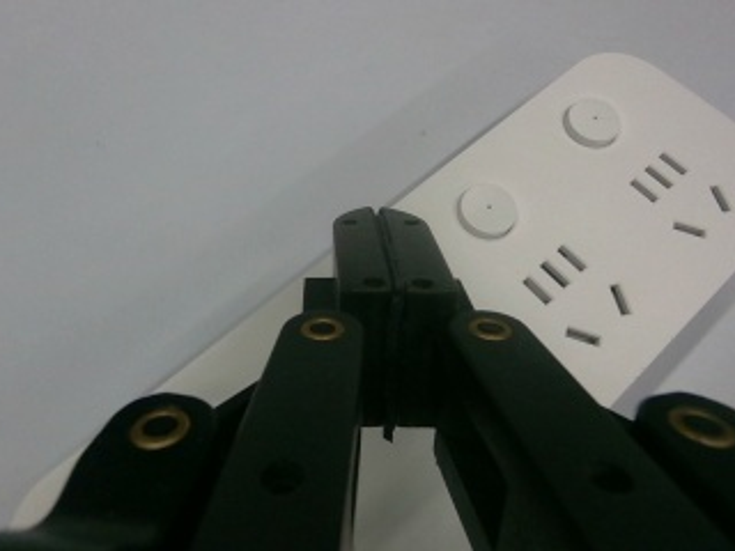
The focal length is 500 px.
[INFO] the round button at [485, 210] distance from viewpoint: 12.6 centimetres
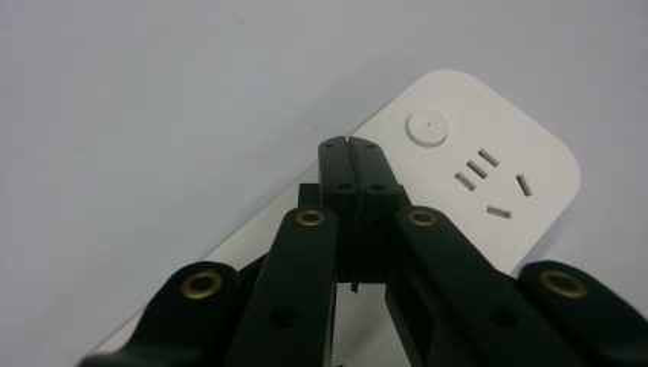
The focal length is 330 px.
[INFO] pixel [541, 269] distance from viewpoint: 6.3 centimetres
